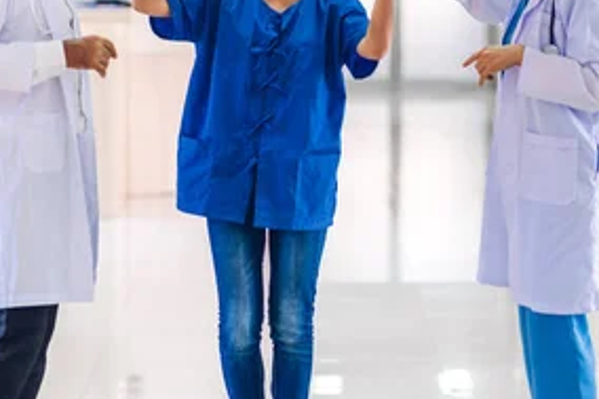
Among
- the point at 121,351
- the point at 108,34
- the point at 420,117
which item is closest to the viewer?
the point at 121,351

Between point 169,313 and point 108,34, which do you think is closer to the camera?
point 169,313

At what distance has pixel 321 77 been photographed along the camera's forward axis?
4.41 meters

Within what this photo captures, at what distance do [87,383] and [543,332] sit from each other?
6.62ft

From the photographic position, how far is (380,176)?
11348mm

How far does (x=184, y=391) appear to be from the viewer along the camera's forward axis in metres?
5.65

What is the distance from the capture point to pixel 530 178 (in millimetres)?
4125

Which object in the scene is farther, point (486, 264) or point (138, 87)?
point (138, 87)

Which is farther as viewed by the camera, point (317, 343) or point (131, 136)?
point (131, 136)

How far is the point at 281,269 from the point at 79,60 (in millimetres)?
802

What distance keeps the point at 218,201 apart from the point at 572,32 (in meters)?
0.94

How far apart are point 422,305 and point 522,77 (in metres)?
3.15

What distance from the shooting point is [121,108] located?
986 centimetres

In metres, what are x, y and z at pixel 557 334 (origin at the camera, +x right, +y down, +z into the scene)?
(0.59, 0.31, 4.19)

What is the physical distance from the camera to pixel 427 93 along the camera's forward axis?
1757 centimetres

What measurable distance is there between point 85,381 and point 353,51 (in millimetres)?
1888

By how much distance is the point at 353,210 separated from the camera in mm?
9884

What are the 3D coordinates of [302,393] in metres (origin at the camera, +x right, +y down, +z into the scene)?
(0.01, 0.49, 4.57)

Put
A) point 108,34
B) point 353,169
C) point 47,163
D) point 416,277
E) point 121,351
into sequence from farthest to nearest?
point 353,169 > point 108,34 > point 416,277 > point 121,351 > point 47,163

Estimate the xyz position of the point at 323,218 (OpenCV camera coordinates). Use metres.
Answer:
(0.06, 0.05, 4.42)

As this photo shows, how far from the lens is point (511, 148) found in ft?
13.7

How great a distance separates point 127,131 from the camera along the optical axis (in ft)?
33.3

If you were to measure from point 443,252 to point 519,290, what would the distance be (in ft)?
14.1
